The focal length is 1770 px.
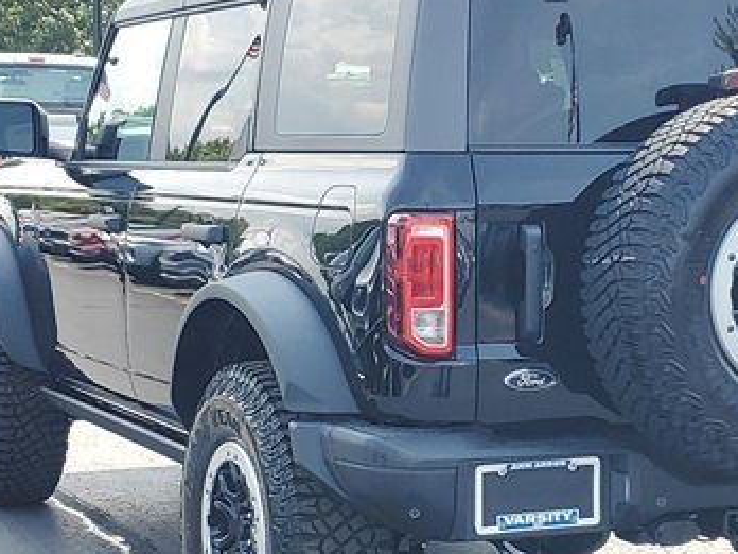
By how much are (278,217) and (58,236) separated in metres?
1.98

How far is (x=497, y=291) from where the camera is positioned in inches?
167

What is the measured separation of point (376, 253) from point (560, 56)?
2.40 feet

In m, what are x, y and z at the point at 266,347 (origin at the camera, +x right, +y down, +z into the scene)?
(-0.26, 0.18, 4.50)

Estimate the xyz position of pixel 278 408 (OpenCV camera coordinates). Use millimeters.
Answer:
(-234, 341, 4597)

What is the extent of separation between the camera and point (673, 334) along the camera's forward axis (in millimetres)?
4016

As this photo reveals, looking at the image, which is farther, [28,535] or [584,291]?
[28,535]

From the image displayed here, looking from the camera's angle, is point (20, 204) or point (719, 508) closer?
point (719, 508)

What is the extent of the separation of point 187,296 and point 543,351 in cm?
143

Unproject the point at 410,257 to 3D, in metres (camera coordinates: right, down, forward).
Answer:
(0.10, -0.04, 4.14)

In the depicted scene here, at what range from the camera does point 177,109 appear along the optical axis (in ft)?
19.2

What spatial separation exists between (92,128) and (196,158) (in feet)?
3.82

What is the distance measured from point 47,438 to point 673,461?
3529 mm

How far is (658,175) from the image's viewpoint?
409 centimetres

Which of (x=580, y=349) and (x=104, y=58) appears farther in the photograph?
(x=104, y=58)

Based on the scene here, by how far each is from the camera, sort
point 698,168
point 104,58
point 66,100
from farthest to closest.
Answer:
1. point 66,100
2. point 104,58
3. point 698,168

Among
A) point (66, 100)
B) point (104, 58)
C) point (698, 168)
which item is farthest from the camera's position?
point (66, 100)

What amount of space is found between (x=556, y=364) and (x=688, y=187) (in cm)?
55

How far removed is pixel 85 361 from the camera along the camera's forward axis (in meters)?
6.35

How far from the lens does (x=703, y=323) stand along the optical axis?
4.04m

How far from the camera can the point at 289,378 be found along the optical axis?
4.39 m

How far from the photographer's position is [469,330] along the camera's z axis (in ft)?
13.9

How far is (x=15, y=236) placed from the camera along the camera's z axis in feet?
22.9
